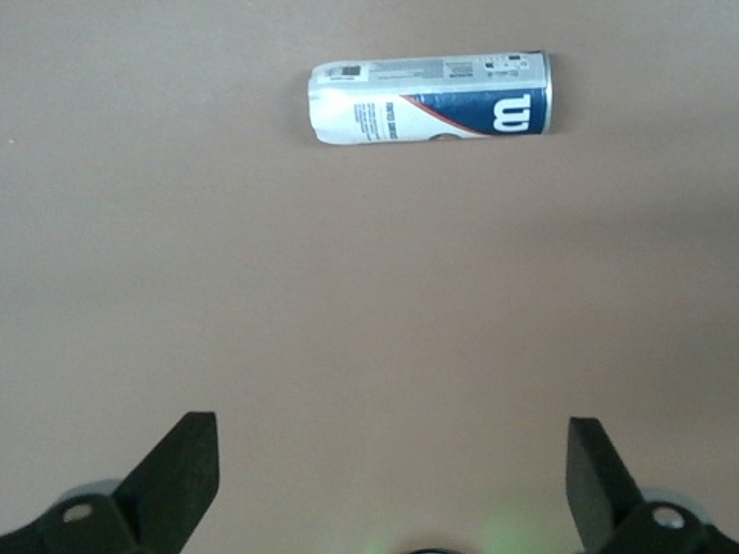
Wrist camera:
The estimated width of the can is 7 cm.
The longest measurement of the can is around 21 cm.
